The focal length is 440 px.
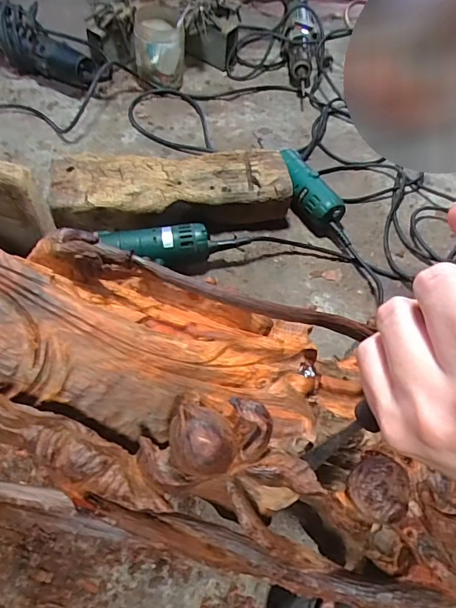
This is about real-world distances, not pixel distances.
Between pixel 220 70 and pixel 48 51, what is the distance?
0.319m

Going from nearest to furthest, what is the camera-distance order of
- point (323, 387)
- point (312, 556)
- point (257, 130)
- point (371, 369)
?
point (371, 369) → point (312, 556) → point (323, 387) → point (257, 130)

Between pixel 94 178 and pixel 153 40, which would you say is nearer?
pixel 94 178

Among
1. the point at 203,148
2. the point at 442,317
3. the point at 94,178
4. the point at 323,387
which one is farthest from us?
the point at 203,148

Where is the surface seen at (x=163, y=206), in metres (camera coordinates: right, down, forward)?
(-0.086, -0.131, 0.582)

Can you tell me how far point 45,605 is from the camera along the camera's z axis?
36.6cm

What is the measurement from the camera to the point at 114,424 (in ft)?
0.719

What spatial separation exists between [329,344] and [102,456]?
0.404 m

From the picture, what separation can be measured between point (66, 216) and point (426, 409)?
50.9cm

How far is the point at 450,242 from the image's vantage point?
0.666m

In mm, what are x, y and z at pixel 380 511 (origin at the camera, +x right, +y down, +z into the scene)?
(73, 100, 210)

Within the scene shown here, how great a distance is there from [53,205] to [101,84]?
36.7cm

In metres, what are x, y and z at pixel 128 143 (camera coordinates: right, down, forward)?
(-0.166, -0.269, 0.732)

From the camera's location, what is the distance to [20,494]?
211mm

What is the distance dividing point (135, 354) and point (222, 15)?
79.5 cm

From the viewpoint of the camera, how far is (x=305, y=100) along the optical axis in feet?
2.757

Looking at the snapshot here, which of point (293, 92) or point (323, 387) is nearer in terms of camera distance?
point (323, 387)

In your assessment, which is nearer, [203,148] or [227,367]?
[227,367]

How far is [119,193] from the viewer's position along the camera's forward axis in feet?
1.845

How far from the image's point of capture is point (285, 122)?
2.622 feet

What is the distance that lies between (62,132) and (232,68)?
36.3 centimetres

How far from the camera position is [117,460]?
0.195 metres

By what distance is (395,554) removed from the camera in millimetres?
242
